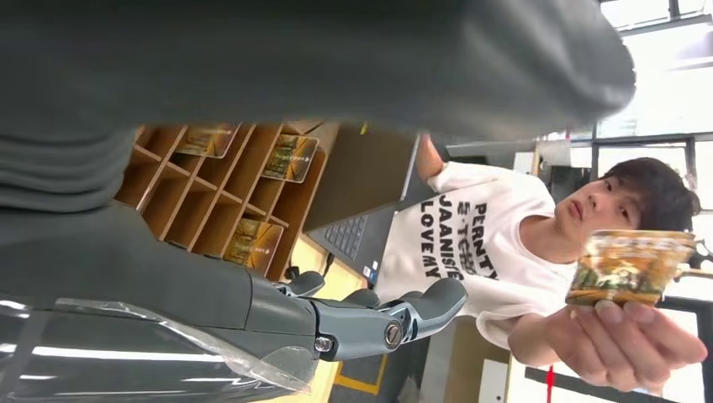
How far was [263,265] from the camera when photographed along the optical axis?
1.049 ft

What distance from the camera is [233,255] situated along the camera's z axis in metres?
0.328

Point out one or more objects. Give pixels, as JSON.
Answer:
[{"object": "card", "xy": [629, 267]}]
